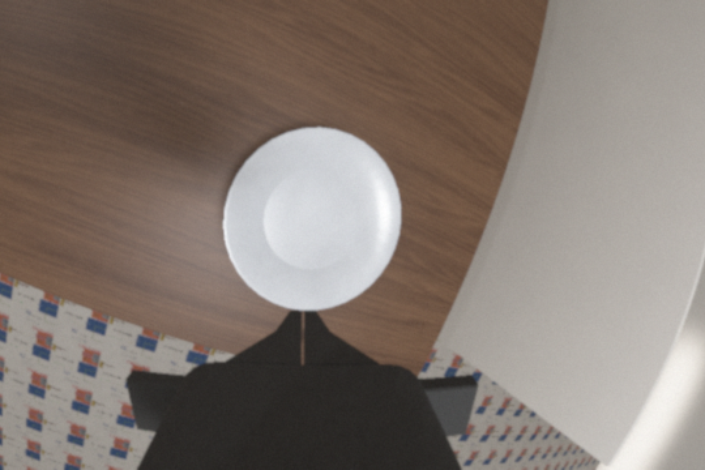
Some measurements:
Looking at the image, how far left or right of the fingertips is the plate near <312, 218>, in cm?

Right by 0.8 centimetres.

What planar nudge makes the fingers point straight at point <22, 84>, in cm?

Left by 25.2 centimetres / up by 14.3 centimetres.

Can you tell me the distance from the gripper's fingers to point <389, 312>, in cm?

28.5 centimetres.

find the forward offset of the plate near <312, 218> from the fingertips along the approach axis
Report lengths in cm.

22.2 centimetres.

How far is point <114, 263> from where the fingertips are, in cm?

24.7 centimetres.

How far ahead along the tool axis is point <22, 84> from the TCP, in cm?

15.3 centimetres.

